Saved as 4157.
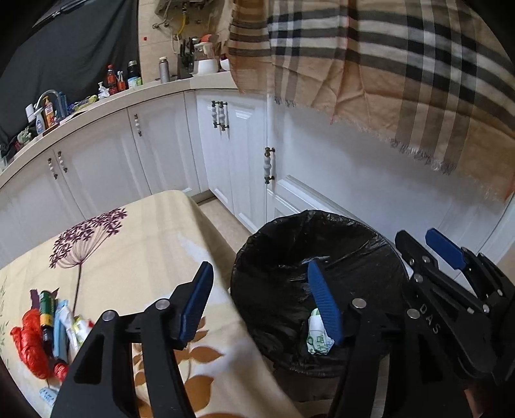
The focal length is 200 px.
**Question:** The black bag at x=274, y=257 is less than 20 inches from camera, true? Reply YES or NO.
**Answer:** YES.

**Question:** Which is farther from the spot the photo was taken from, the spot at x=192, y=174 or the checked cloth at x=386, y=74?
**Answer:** spot at x=192, y=174

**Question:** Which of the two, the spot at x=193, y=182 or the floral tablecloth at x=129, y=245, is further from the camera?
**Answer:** spot at x=193, y=182

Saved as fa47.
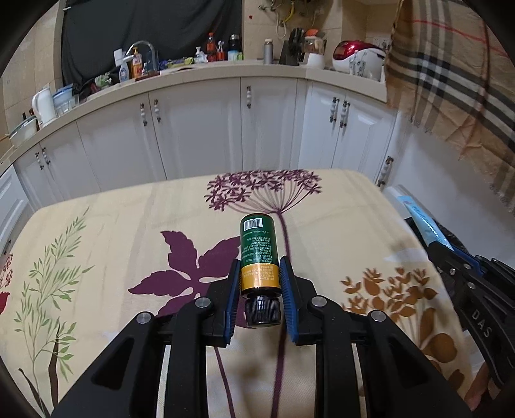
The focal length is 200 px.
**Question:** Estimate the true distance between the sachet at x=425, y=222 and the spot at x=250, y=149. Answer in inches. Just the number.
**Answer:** 39.8

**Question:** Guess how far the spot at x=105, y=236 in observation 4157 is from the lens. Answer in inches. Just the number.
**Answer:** 8.4

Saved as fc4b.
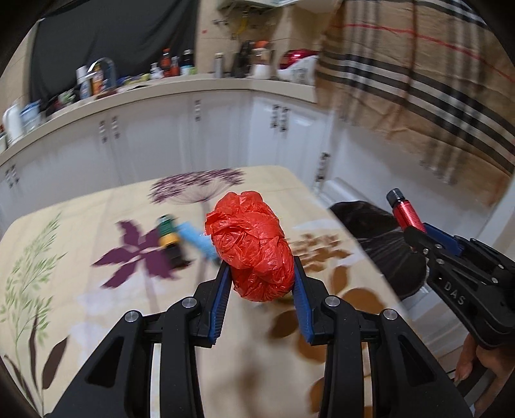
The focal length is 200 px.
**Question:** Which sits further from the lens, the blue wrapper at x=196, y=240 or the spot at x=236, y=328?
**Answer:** blue wrapper at x=196, y=240

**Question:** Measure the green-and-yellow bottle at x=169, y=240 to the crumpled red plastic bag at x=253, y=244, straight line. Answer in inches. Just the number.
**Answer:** 5.4

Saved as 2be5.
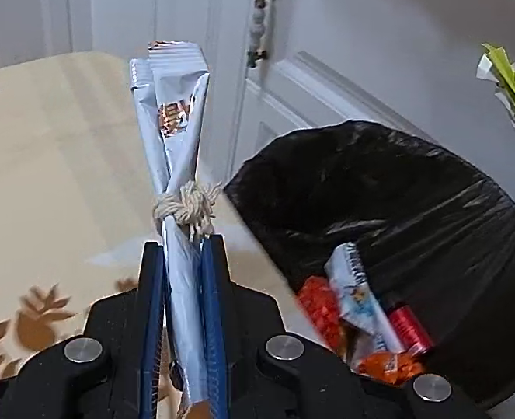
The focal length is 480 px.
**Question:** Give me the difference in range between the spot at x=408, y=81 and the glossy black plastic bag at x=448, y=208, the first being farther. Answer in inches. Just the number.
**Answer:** 2.9

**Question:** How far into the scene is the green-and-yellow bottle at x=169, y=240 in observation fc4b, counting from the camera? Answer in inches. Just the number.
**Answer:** 7.9

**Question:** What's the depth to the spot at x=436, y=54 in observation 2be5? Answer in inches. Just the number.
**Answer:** 17.7

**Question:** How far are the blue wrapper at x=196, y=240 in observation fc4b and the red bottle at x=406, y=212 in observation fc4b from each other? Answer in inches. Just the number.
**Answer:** 9.1

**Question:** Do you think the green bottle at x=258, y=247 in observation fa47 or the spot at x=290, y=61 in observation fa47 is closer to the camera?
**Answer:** green bottle at x=258, y=247 in observation fa47

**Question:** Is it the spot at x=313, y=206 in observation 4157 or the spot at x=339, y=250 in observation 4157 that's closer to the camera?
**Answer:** spot at x=339, y=250 in observation 4157

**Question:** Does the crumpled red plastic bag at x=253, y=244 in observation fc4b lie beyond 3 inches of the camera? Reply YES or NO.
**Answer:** YES.

